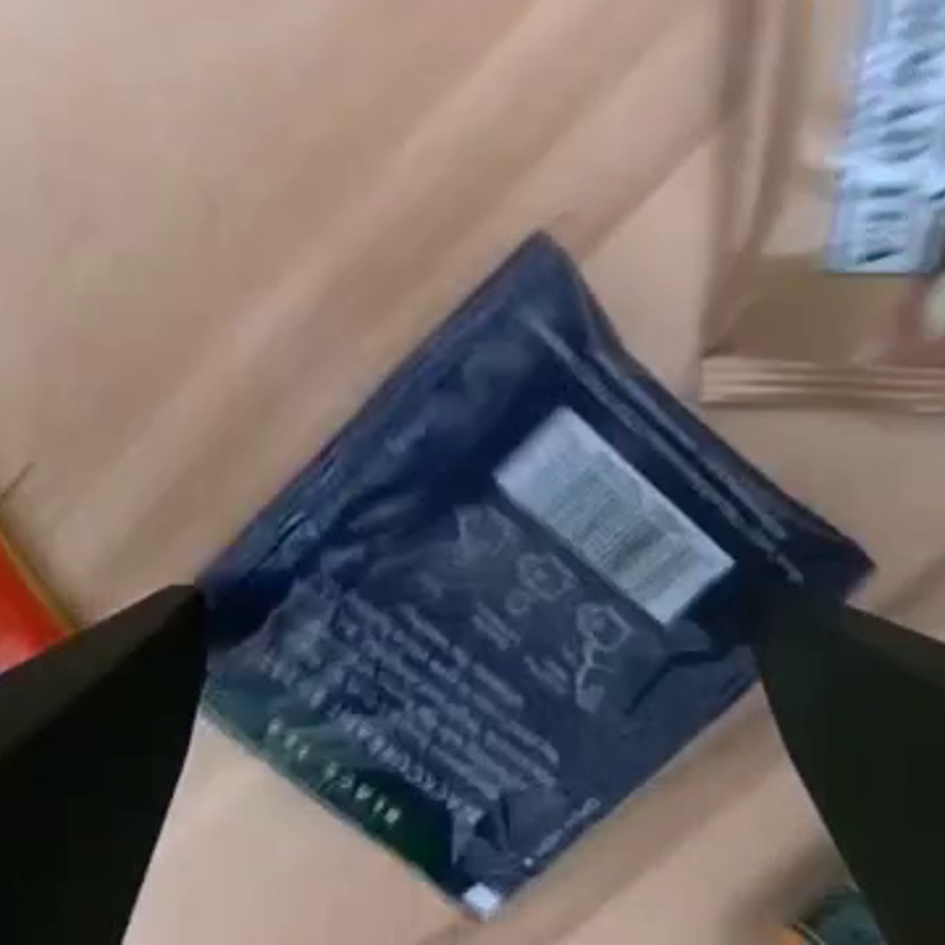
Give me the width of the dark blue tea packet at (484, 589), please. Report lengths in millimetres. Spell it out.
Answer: Sixty-nine millimetres
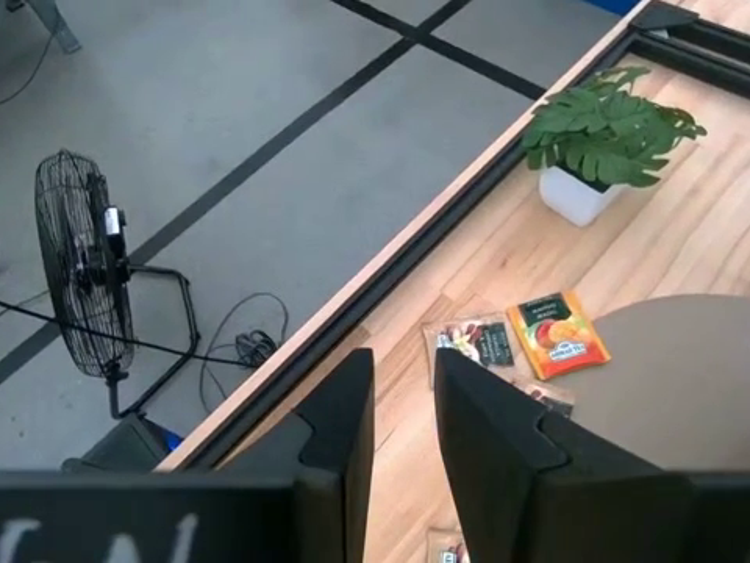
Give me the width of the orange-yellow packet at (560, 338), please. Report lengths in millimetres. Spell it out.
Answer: Sixty-seven millimetres
